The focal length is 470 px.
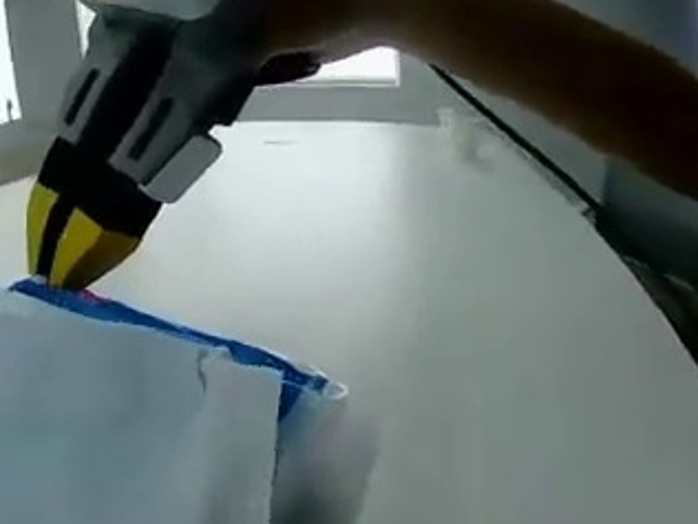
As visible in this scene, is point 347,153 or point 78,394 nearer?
point 78,394

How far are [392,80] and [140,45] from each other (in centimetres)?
206.2

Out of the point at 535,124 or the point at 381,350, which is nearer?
the point at 381,350

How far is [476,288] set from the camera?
335 millimetres

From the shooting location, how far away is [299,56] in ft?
0.68

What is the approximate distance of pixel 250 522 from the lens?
0.10m

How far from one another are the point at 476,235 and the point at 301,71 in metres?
0.28

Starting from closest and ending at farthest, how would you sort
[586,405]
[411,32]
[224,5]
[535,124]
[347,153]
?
1. [224,5]
2. [411,32]
3. [586,405]
4. [347,153]
5. [535,124]

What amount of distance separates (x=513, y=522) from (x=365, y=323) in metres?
0.15

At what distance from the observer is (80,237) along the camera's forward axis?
16.2 cm

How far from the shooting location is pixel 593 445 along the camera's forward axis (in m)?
0.19

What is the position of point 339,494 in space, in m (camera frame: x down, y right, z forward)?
(0.085, 0.000, 0.159)

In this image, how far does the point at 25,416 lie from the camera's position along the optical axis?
0.353ft

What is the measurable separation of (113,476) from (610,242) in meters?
1.68

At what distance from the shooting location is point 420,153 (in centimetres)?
93.4

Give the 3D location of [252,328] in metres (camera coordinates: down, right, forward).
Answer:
(0.039, -0.057, 0.271)

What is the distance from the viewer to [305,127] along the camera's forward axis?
1410 mm

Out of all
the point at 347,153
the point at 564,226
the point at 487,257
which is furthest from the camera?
the point at 347,153

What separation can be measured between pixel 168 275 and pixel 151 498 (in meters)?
0.27

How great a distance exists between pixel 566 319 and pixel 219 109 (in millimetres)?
257

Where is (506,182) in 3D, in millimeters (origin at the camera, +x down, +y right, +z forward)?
(-130, 256, 709)

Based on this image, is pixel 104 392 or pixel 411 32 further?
pixel 411 32

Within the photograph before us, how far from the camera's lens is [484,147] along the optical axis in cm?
109.4
